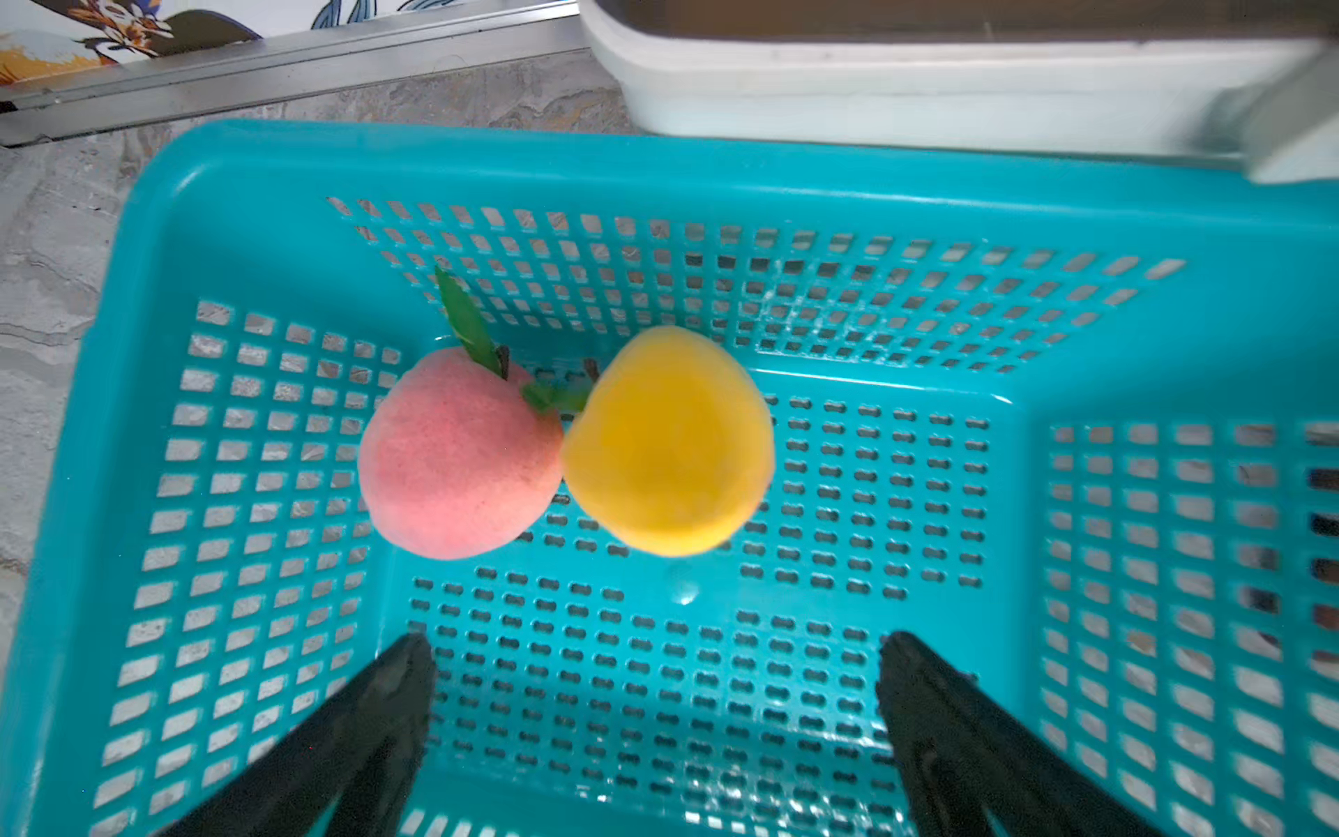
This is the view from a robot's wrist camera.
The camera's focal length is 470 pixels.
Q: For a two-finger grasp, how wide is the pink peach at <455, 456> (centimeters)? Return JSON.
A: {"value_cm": 6.5}
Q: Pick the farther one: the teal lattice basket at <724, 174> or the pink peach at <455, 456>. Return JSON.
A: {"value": "pink peach"}
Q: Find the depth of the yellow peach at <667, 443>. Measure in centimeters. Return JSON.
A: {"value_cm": 13.8}
